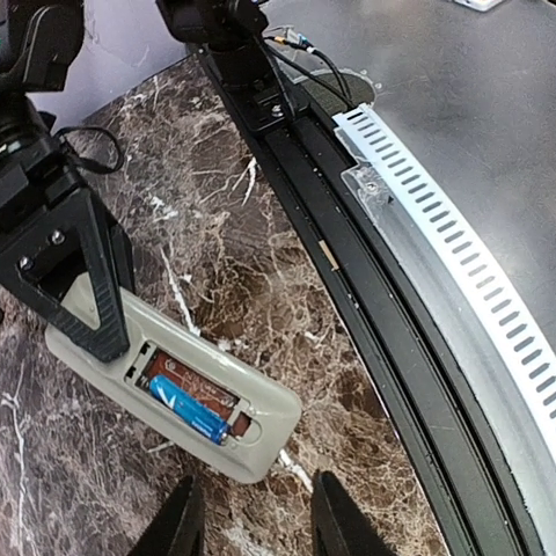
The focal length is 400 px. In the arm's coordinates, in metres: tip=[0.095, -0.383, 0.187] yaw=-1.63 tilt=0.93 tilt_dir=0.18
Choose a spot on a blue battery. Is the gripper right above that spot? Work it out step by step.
Blue battery: pixel (203, 419)
Going straight down, the gripper lands at: (335, 474)
Error right in the image ≈ -0.042 m
Error up in the image ≈ 0.028 m
Image right, in the arm's axes = (cos(yaw), sin(yaw)) = (cos(-1.63), sin(-1.63)) = (-0.059, -0.998)
Image up, in the arm's axes = (-sin(yaw), cos(yaw)) = (0.998, -0.059)
Move = error right × image right + error up × image up = -0.042 × (-0.059, -0.998) + 0.028 × (0.998, -0.059) = (0.030, 0.040) m
Target = tip + move = (0.095, -0.383) + (0.030, 0.040) = (0.125, -0.343) m
Length of the move = √(0.030² + 0.040²) = 0.050 m
Lined up (within 0.02 m)? 0.050 ≥ 0.02, so no
